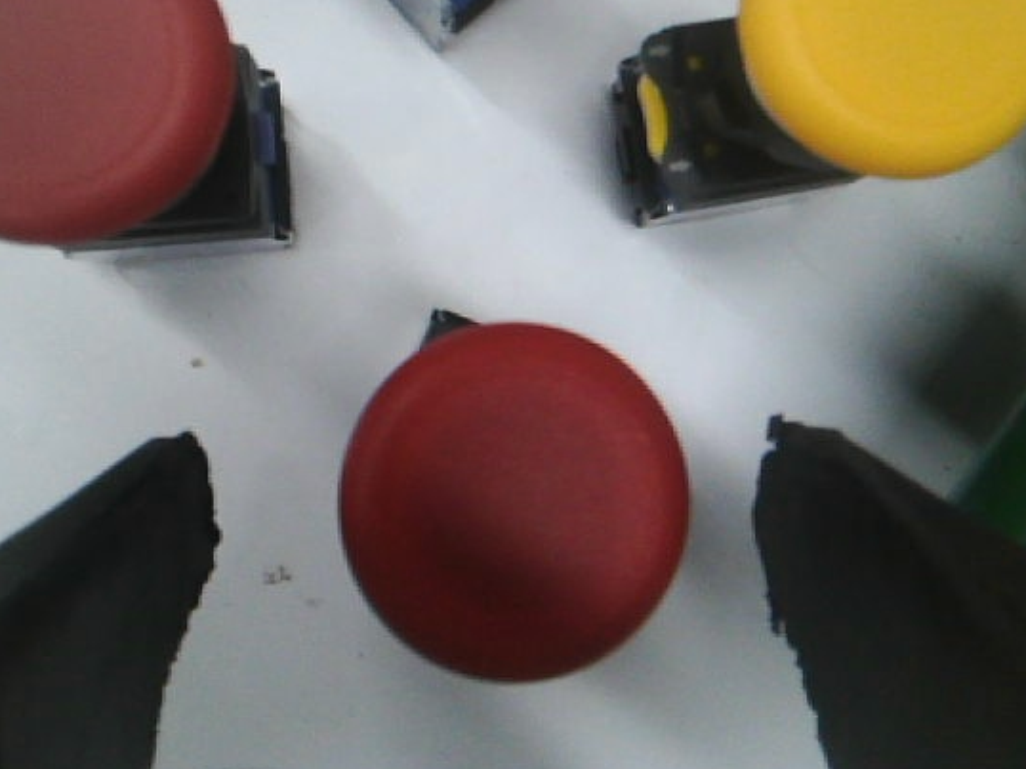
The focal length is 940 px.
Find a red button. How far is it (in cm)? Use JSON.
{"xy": [517, 493], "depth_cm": 10.2}
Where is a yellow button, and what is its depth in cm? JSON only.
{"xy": [899, 20], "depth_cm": 10.9}
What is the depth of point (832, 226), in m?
0.187
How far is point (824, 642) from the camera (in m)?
0.100
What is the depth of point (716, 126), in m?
0.137
